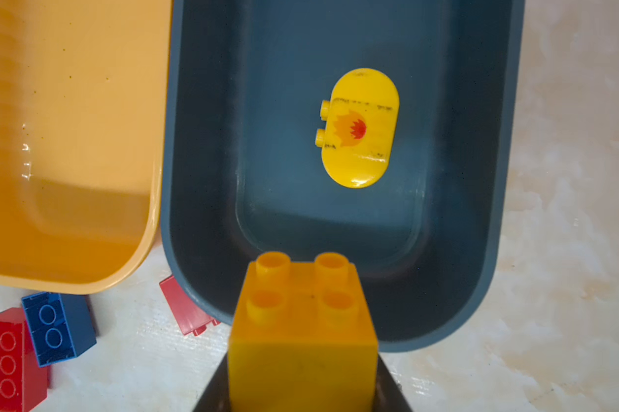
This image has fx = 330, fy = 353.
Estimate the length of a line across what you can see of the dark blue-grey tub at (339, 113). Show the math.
True size ≈ 16.2 cm
Opposite edges: (168, 101), (511, 126)
Size in pixels = √((511 - 168)² + (126 - 101)²) = 344 px
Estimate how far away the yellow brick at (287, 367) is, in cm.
7.1
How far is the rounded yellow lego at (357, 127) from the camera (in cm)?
18.2
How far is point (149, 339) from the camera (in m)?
0.246
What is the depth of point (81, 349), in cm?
23.3
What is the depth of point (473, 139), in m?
0.174
